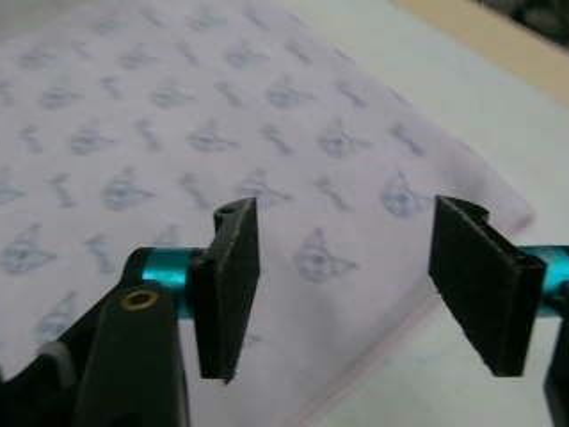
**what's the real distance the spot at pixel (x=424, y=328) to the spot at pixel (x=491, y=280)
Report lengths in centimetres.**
It's about 11.6 centimetres.

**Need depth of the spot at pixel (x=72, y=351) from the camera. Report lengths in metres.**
The spot at pixel (x=72, y=351) sits about 0.067 metres away.

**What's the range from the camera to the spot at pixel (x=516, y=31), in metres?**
Roughly 0.282 metres from the viewpoint.

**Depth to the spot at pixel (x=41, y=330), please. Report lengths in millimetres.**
Depth: 196 millimetres.

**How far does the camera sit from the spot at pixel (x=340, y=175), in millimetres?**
Roughly 225 millimetres.

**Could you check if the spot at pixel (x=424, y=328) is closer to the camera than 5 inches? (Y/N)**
N.

